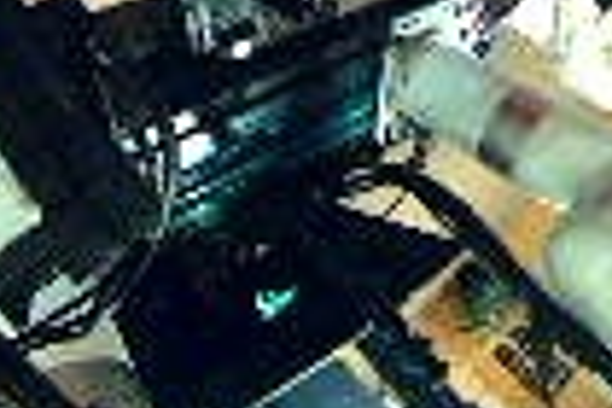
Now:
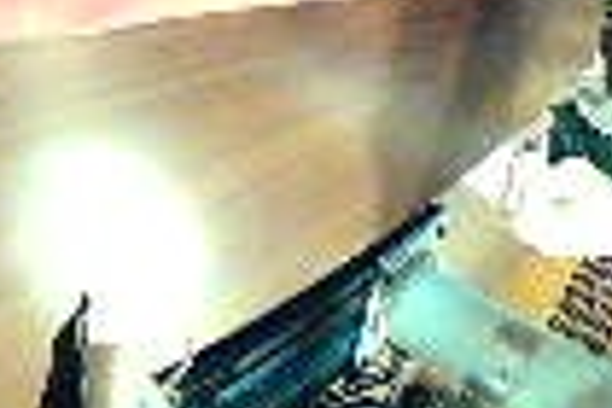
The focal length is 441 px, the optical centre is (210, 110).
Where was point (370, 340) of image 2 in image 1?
[382, 117]
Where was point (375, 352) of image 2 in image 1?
[387, 126]
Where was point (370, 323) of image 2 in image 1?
[382, 98]
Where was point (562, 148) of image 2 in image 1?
out of view
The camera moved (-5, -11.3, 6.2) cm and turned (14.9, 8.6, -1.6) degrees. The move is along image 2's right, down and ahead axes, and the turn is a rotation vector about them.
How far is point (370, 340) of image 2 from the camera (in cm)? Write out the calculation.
Match in image 1: (382, 117)
Lens distortion: too large to triangulate
Depth ≈ 43.7 cm
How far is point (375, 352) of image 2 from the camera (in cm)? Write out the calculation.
Match in image 1: (387, 126)
Lens distortion: too large to triangulate
Depth ≈ 45.8 cm
